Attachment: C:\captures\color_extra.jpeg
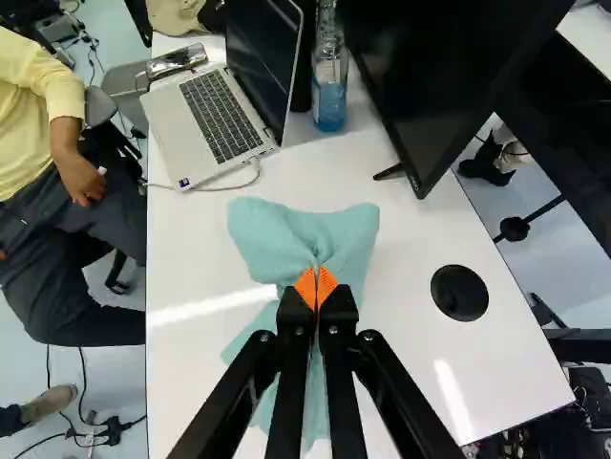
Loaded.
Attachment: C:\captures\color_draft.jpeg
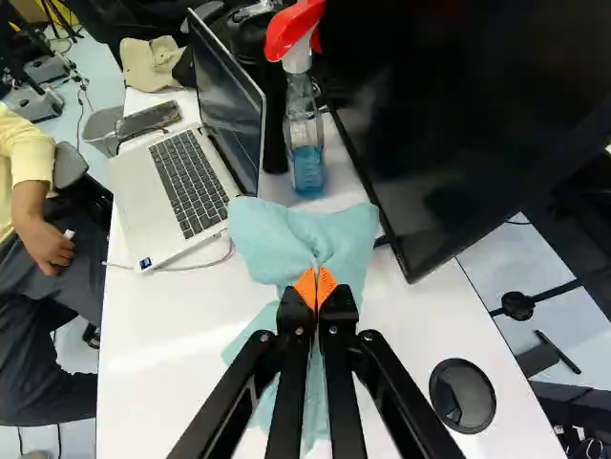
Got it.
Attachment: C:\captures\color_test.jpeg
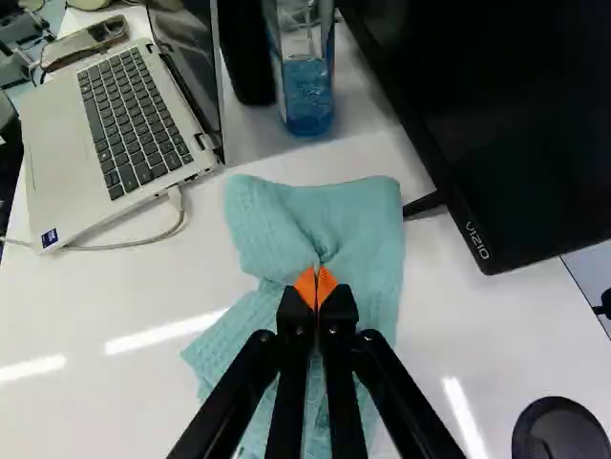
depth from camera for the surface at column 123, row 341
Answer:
Measured from the camera, the surface at column 123, row 341 is 0.212 meters away.
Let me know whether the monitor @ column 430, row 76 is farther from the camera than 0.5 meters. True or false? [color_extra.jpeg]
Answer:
False
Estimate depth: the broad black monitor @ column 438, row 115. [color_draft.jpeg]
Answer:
The estimated depth of the broad black monitor @ column 438, row 115 from the camera is 0.189 meters.
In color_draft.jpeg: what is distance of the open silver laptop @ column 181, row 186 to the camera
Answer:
The range from the camera to the open silver laptop @ column 181, row 186 is 0.467 meters.
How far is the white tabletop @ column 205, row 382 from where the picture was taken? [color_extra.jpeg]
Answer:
In camera coordinates, the white tabletop @ column 205, row 382 has a depth of 0.327 meters.
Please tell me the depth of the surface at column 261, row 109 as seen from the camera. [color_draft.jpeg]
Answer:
The camera sees the surface at column 261, row 109 at a depth of 0.284 meters.
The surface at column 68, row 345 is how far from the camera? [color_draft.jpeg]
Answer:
The surface at column 68, row 345 appears at a camera distance of 1.079 meters.
